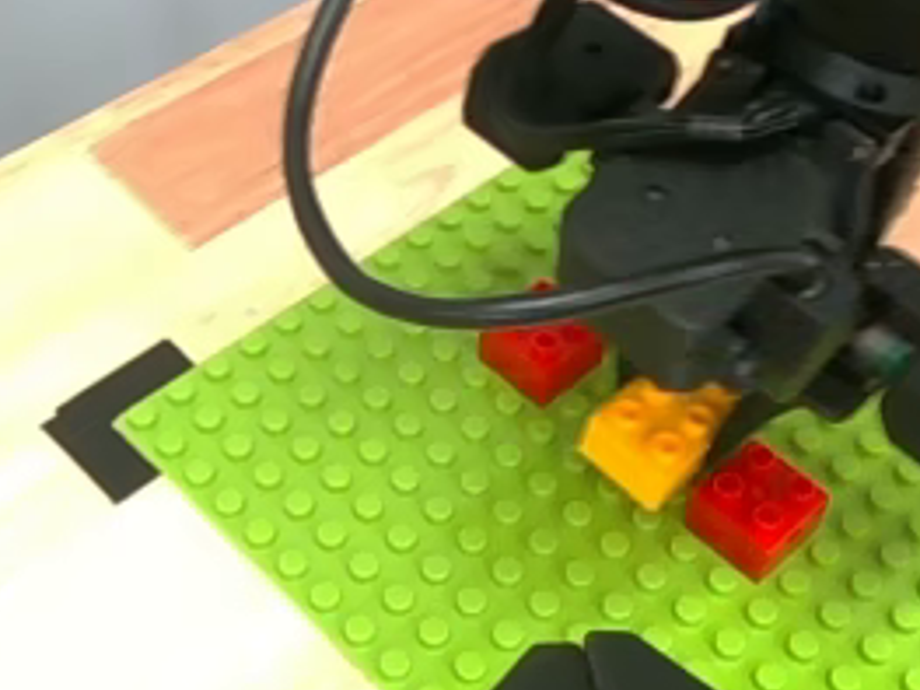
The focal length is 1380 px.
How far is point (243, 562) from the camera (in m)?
0.44
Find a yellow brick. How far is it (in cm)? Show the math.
Location: (652, 436)
Edge pixels: (612, 400), (702, 460)
Apparent size = √((702 - 612)² + (460 - 400)²) = 108 px
Physical size ≈ 3.4 cm
Depth = focal length · physical size / apparent size = 1380 · 3.4 / 108 = 43.4 cm
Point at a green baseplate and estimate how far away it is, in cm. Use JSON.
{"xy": [428, 513], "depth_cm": 44.6}
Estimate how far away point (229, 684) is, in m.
0.41
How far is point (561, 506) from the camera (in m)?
0.45
